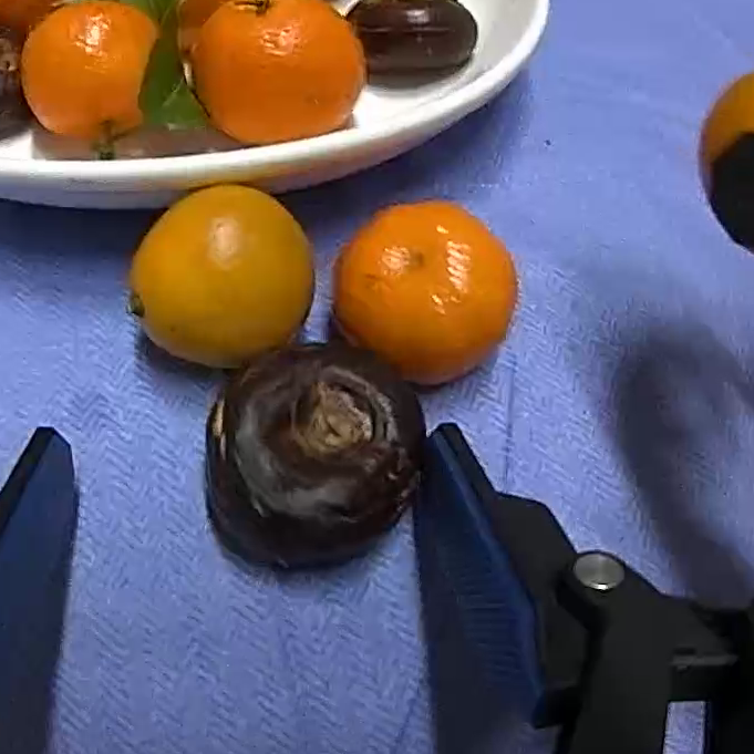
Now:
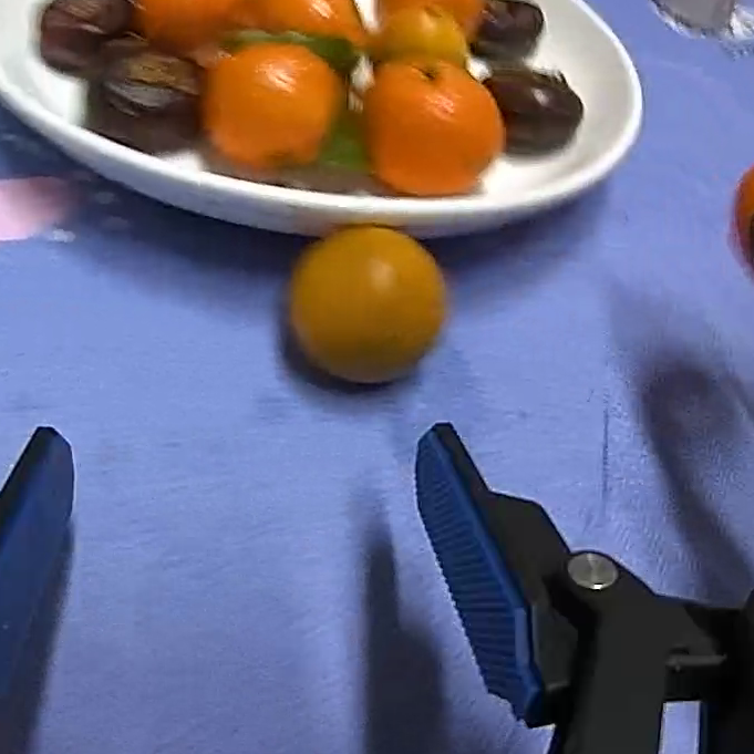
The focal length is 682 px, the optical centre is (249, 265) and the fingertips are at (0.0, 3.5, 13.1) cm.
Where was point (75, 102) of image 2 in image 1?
out of view
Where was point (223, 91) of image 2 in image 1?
[29, 63]
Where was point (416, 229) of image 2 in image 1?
[270, 183]
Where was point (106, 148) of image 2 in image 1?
out of view
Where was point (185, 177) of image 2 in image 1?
out of view
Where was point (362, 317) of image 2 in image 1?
[206, 291]
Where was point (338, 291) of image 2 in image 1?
[179, 265]
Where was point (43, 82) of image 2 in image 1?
out of view
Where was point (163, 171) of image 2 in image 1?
out of view
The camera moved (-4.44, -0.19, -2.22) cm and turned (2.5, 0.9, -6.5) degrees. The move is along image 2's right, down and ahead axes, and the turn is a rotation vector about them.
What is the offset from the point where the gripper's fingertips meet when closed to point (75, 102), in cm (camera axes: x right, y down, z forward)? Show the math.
Match in image 1: out of view, so can't triangulate
Estimated depth ~ 22.3 cm
Right of the camera ~ -5.9 cm
Down from the camera ~ -5.6 cm
Offset = (right, down, depth) - fingertips = (-5.9, -5.6, 22.3) - (0.0, 3.5, 13.1) = (-5.9, -9.1, 9.2) cm
Would the fingertips close on that exact spot? no
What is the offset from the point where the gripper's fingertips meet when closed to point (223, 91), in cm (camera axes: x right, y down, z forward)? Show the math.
Match in image 1: (29, 63)
Lens distortion: large, but it mostly cancels out here
Without the rotation = (29, 63) rotated by (-2.5, -0.9, 6.5) degrees = (42, 70)
Shift in x = 42 - 223 = -181 px
Pixels from centre = 42 - 249 = -207 px
Depth = (focal length * move right - pixels from centre * move ahead) / shift = (682 * (-4.44) - (-207) * (-2.22)) / (-181) = (-3028.08 - 459.54) / (-181) = -3487.62 / (-181) = 19.3 cm
Right of the camera ~ -0.8 cm
Down from the camera ~ -5.1 cm
Offset = (right, down, depth) - fingertips = (-0.8, -5.1, 19.3) - (0.0, 3.5, 13.1) = (-0.8, -8.6, 6.2) cm
Would the fingertips close on that exact spot? no
